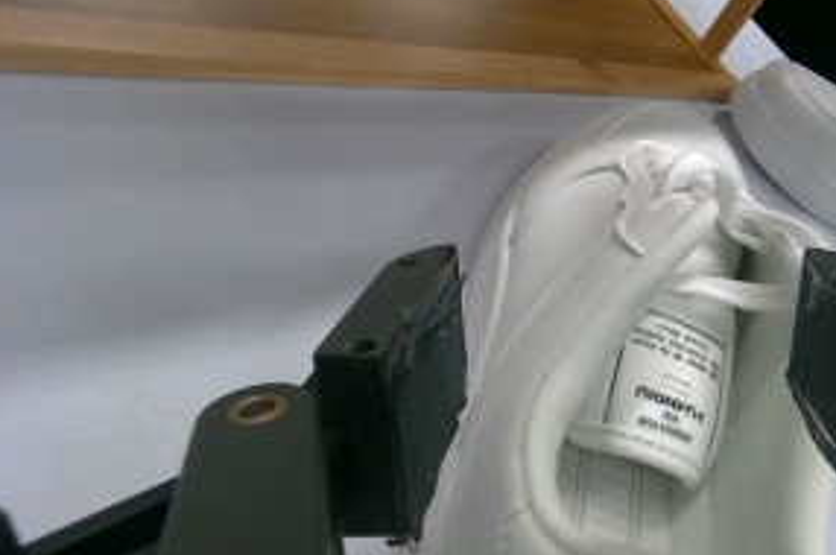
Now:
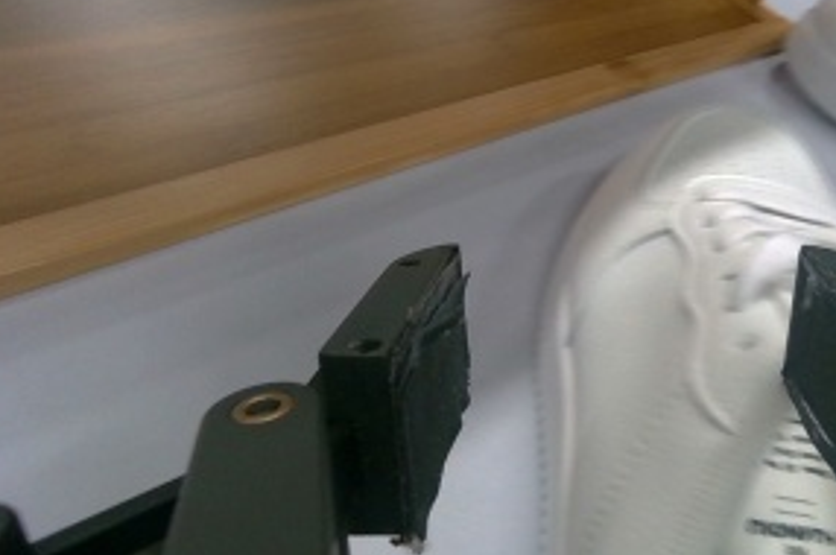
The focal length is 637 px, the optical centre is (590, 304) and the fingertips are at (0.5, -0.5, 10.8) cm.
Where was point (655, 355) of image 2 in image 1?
[584, 249]
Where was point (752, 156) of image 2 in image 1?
[692, 142]
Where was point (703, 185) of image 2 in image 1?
[650, 145]
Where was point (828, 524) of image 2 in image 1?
[698, 403]
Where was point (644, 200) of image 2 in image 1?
[597, 148]
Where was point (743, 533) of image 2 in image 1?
[633, 394]
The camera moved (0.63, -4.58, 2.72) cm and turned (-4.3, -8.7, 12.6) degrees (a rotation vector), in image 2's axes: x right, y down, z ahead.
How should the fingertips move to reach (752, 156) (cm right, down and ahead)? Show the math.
Same point in image 1: (692, 142)
Lens distortion: small
With the camera's turn undone = (692, 142) rotated by (4.3, 8.7, -12.6) degrees = (751, 53)
Parallax in y = 53 - 156 = -103 px
Pixels from centre = 53 - 304 = -251 px
Depth = (focal length * move down - pixels from centre * move ahead) / parallax = (637 * (-4.58) - (-251) * 2.72) / (-103) = (-2917.46 - (-682.72)) / (-103) = -2234.74 / (-103) = 21.7 cm
Right of the camera = (x - centre x) * depth / focal length = (752 - 590) * 21.7 / 637 = 5.5 cm
Down from the camera = (y - centre y) * depth / focal length = (156 - 304) * 21.7 / 637 = -5.0 cm
From the fingertips = (right, down, depth) - fingertips = (5.5, -5.0, 21.7) - (0.5, -0.5, 10.8) = (5.0, -4.5, 10.9) cm
If I closed now, would that point be between the fingertips? no
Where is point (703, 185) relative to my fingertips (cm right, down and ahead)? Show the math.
Same point in image 1: (650, 145)
Lens distortion: small
With the camera's turn undone = (650, 145) rotated by (4.3, 8.7, -12.6) degrees = (708, 69)
Parallax in y = 69 - 185 = -116 px
Pixels from centre = 69 - 304 = -235 px
Depth = (focal length * move down - pixels from centre * move ahead) / parallax = (637 * (-4.58) - (-235) * 2.72) / (-116) = (-2917.46 - (-639.2)) / (-116) = -2278.26 / (-116) = 19.6 cm
Right of the camera = (x - centre x) * depth / focal length = (703 - 590) * 19.6 / 637 = 3.5 cm
Down from the camera = (y - centre y) * depth / focal length = (185 - 304) * 19.6 / 637 = -3.7 cm
From the fingertips = (right, down, depth) - fingertips = (3.5, -3.7, 19.6) - (0.5, -0.5, 10.8) = (3.0, -3.2, 8.8) cm
If I closed now, would that point be between the fingertips? no
